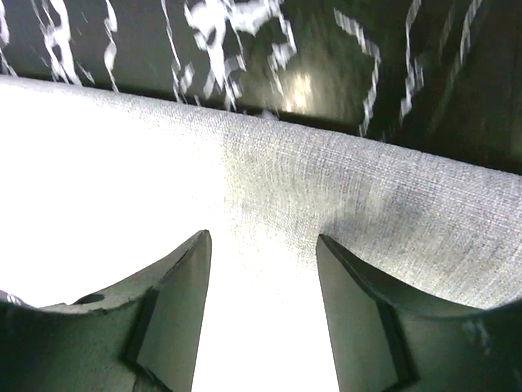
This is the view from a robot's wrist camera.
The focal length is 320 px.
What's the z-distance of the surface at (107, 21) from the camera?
~15.7 centimetres.
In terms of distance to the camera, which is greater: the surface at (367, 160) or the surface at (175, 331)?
The surface at (367, 160).
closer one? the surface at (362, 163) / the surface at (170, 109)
The surface at (362, 163).
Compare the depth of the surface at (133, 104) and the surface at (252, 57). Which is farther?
The surface at (133, 104).
